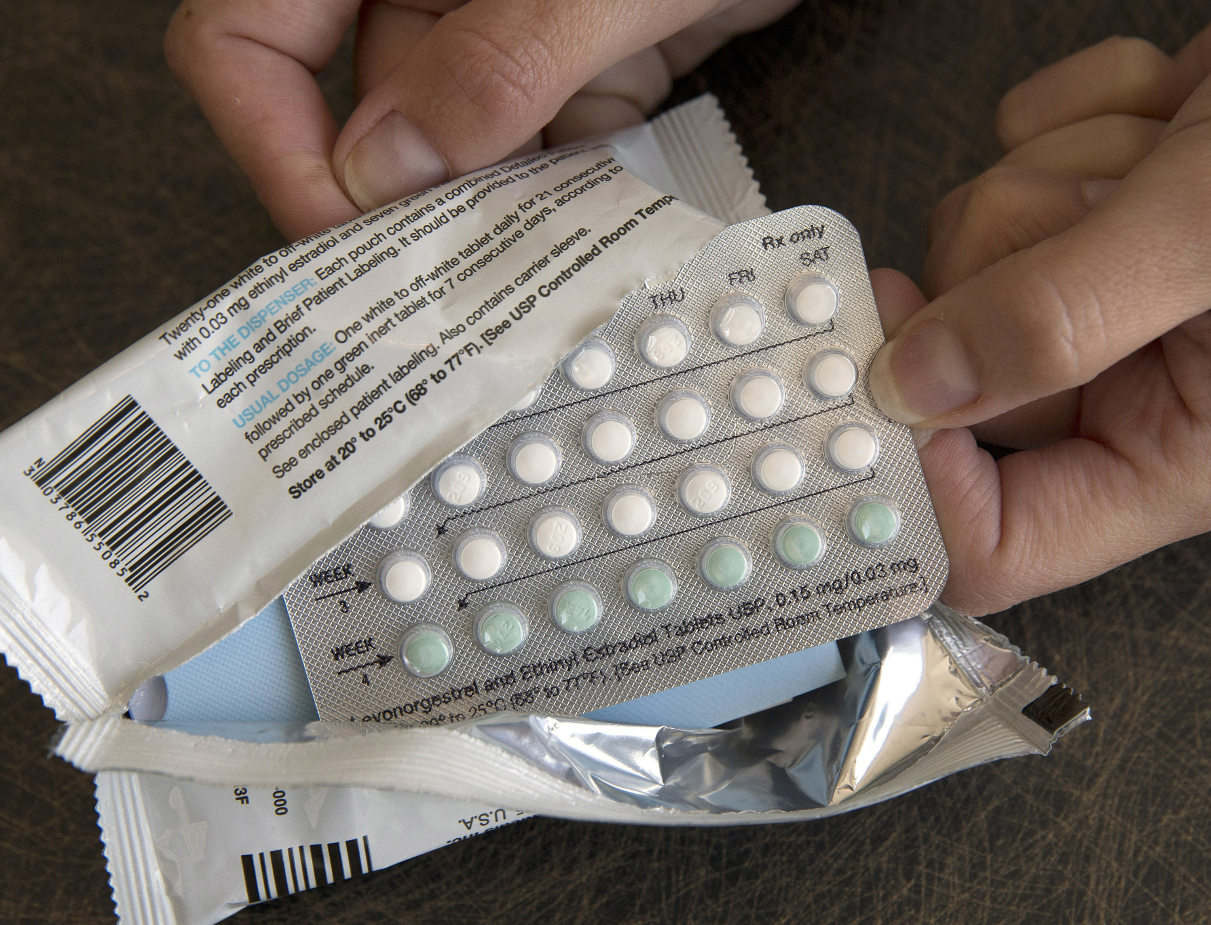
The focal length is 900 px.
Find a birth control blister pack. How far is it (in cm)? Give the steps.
Pixel: (643, 506)
Endpoints: (314, 695), (881, 342)
Apparent size = √((881 - 314)² + (695 - 342)²) = 668 px
Physical size ≈ 7.9 cm
Distance = focal length · physical size / apparent size = 900 · 7.9 / 668 = 10.6 cm
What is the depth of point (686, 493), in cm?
10.6
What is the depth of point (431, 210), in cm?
10.5
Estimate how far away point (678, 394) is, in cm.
10.7
